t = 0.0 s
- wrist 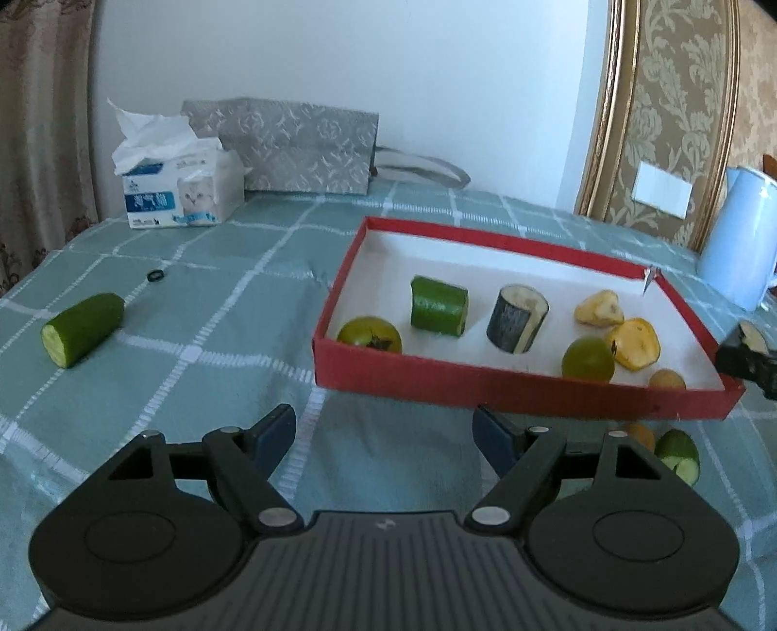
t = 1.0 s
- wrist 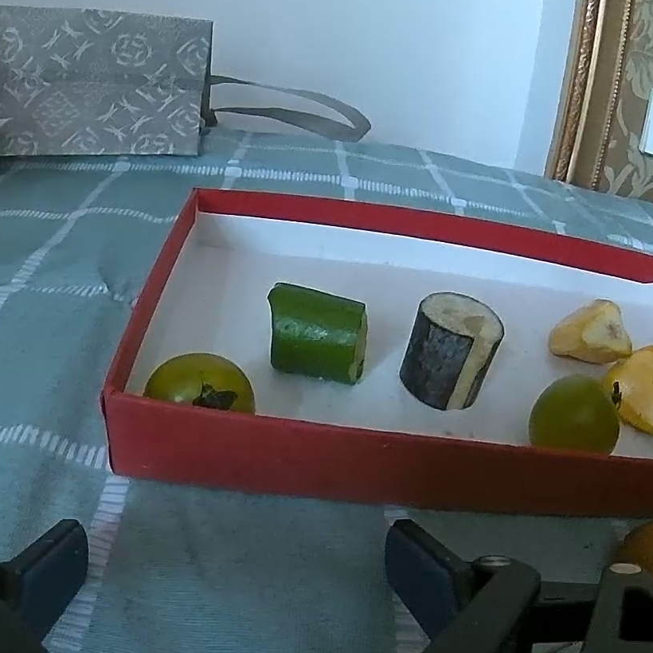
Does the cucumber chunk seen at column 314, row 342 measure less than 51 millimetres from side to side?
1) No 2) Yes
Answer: 2
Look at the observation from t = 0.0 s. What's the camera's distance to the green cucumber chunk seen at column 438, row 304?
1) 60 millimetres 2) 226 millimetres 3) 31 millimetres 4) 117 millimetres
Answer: 2
